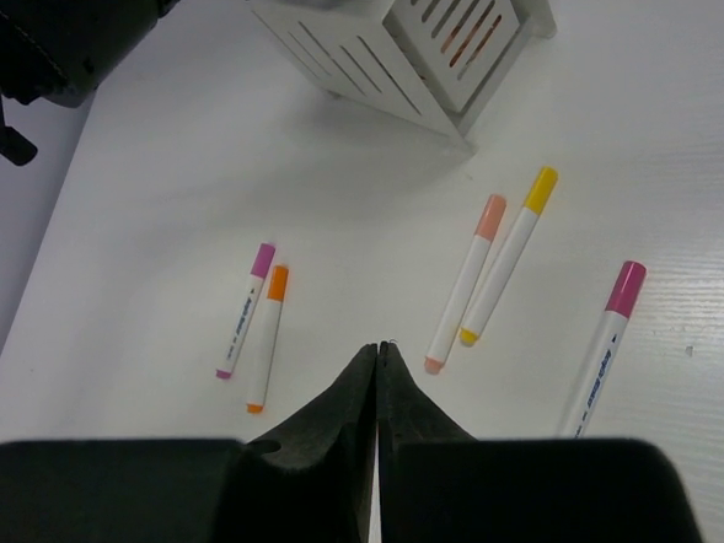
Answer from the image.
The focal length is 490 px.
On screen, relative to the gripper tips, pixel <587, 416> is lower.
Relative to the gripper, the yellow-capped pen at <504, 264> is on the right.
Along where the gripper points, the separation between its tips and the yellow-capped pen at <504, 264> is 13 cm.
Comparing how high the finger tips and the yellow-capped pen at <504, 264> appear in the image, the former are lower.
